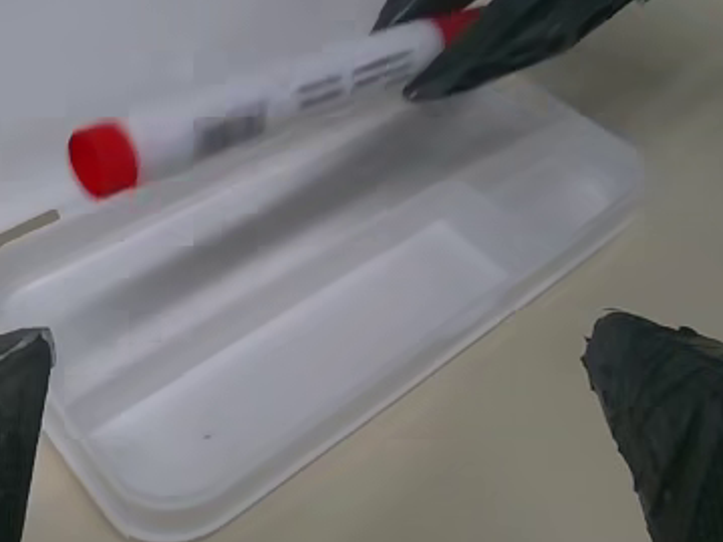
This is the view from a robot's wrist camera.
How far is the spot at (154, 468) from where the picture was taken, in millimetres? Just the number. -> 172
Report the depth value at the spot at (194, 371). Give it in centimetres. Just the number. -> 19.1
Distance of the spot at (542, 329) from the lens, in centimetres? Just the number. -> 22.2
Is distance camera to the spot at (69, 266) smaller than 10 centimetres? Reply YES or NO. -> NO.
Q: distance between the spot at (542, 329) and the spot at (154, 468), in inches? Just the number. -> 4.4
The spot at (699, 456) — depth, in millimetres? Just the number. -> 83
